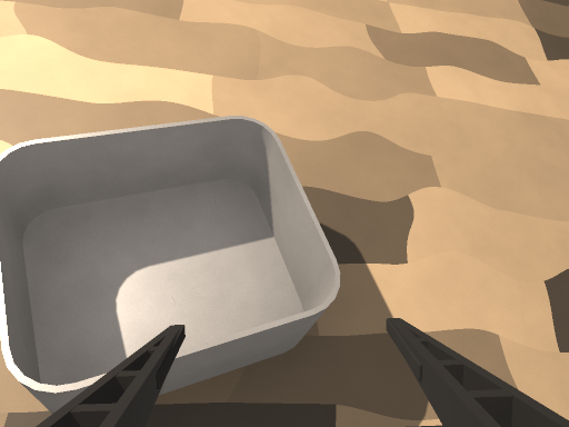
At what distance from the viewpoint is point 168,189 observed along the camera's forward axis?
276 mm

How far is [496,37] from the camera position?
46.3 centimetres

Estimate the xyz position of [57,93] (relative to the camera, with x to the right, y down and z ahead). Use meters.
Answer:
(-0.147, -0.077, 0.299)

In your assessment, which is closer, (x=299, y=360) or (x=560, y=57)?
(x=299, y=360)

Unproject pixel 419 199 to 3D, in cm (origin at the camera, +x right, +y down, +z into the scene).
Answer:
(9.4, -1.0, 32.2)

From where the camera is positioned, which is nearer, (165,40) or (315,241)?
(315,241)

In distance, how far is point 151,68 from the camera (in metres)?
0.331

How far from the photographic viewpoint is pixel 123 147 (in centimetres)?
23.3

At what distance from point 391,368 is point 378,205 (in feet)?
0.354

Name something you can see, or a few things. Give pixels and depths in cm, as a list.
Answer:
- bin [155,252]: 25.3 cm

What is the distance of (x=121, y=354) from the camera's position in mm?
221

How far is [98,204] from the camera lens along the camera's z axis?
261 mm

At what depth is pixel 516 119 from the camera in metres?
0.397

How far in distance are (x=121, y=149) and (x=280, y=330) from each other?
121mm

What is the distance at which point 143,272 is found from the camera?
24.5cm

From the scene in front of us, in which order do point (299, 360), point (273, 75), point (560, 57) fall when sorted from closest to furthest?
point (299, 360) < point (273, 75) < point (560, 57)

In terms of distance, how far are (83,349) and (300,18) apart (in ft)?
1.045

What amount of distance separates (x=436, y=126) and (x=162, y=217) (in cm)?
22.8
